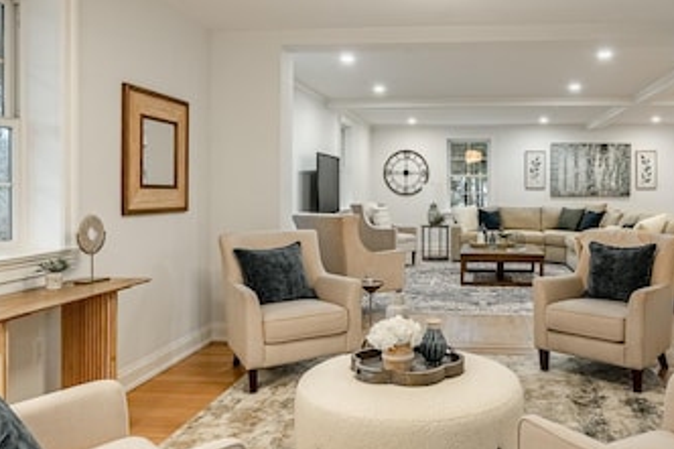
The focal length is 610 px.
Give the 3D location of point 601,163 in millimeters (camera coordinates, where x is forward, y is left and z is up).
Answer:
(10134, -4652, 1069)

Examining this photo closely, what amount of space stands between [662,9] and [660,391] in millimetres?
2506

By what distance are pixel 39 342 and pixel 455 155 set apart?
27.8ft

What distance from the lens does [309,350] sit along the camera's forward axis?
3754 mm

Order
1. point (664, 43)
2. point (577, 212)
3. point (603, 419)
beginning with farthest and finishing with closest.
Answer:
point (577, 212)
point (664, 43)
point (603, 419)

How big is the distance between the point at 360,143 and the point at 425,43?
19.5 feet

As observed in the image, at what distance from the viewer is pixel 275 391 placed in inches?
145

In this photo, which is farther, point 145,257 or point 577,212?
point 577,212

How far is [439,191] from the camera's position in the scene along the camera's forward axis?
10.8 metres

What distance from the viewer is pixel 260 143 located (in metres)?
4.90

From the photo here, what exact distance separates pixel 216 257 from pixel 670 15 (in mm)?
3846

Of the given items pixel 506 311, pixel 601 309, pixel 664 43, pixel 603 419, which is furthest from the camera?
pixel 506 311

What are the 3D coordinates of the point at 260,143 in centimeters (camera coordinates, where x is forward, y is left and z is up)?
(490, 56, 64)

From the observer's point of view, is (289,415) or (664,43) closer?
(289,415)

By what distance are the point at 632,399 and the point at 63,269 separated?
307cm

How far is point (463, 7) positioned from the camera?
4.00 metres

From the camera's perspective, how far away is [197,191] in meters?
4.85

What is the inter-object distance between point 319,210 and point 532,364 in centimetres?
428

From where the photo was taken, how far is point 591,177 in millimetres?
10163

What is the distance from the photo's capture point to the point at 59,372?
3.45 m

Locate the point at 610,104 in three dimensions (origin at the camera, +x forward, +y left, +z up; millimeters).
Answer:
(7740, -3681, 1615)

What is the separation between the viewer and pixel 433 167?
10826mm

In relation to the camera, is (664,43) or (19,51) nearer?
(19,51)
